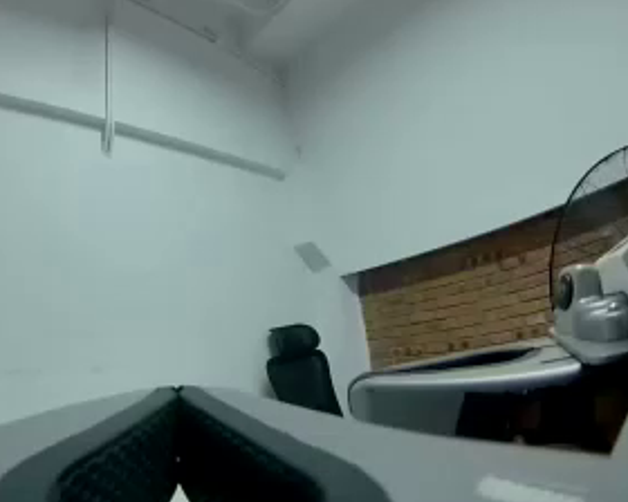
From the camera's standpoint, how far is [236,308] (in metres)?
1.631

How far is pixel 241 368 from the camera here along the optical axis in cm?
156.4

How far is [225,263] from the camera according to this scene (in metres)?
1.645

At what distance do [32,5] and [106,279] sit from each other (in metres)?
1.402

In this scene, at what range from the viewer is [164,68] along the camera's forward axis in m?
1.570

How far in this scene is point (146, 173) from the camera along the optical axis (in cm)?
137.2

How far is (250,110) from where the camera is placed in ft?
6.853

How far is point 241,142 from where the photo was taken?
1918mm

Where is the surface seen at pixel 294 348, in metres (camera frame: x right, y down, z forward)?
(-0.082, 0.496, 1.736)

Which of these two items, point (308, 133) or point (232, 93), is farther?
point (308, 133)

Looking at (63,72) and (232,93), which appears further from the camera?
(232,93)

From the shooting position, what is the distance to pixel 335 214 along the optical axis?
2223 millimetres

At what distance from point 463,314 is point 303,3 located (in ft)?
7.232

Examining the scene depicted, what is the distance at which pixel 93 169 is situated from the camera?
1150 mm

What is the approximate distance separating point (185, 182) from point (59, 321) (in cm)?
90.3

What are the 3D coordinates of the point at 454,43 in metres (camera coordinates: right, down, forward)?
(0.875, -1.139, 1.827)

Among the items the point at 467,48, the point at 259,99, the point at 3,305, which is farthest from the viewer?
the point at 259,99

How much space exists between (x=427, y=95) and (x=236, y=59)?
1287mm

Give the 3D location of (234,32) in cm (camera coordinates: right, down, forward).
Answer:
(-48.5, -162.5, 218.9)

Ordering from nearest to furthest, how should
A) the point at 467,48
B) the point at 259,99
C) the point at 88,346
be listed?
1. the point at 88,346
2. the point at 467,48
3. the point at 259,99

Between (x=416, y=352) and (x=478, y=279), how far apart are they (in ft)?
1.761

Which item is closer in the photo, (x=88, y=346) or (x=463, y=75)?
(x=88, y=346)

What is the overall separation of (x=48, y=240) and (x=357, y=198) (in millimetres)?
1720
